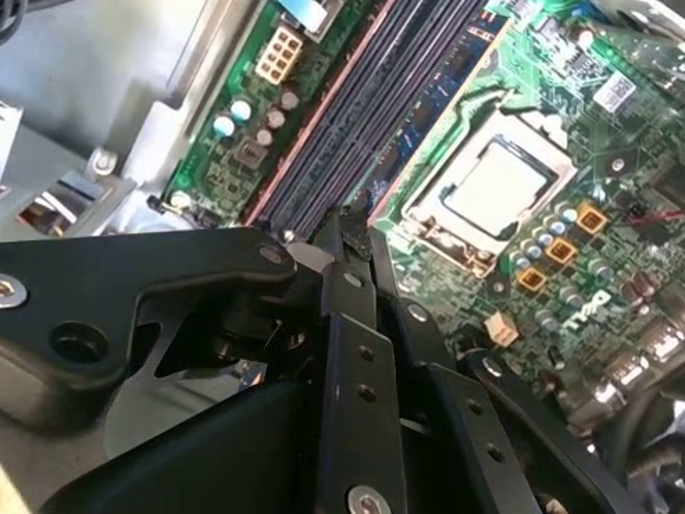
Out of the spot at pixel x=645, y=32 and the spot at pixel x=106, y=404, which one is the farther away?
The spot at pixel x=645, y=32

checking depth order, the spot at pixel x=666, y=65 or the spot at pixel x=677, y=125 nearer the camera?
The spot at pixel x=666, y=65

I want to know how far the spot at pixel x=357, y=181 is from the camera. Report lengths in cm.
23.4 cm

